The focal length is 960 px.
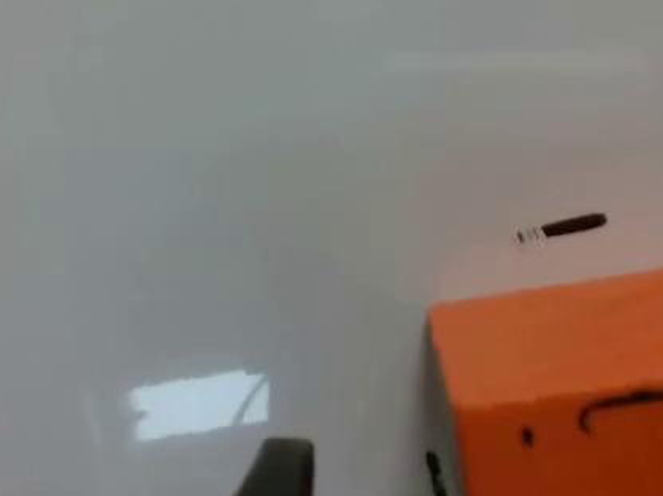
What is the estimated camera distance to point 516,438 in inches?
3.86

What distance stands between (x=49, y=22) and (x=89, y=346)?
0.049m

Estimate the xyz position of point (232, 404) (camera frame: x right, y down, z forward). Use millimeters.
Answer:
(-15, 25, 151)

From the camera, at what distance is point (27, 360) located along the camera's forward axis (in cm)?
15.2

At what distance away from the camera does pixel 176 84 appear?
0.145 meters

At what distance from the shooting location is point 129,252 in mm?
149

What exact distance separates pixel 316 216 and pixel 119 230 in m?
0.030

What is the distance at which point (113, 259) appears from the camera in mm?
149

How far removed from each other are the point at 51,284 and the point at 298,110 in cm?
4.7

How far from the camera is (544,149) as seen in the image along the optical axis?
144 mm

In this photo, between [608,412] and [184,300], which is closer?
[608,412]

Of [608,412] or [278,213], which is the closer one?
[608,412]

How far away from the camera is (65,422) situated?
6.02 inches

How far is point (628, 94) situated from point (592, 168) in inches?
0.47

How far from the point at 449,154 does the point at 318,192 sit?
0.068 ft

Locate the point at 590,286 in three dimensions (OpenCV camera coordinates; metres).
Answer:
(0.038, 0.006, 0.142)

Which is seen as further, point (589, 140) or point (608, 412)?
point (589, 140)

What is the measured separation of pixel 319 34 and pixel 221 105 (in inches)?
0.71

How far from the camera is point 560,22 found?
0.141 m

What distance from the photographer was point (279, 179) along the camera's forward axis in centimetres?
14.6

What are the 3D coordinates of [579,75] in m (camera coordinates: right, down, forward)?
(0.036, -0.025, 0.142)
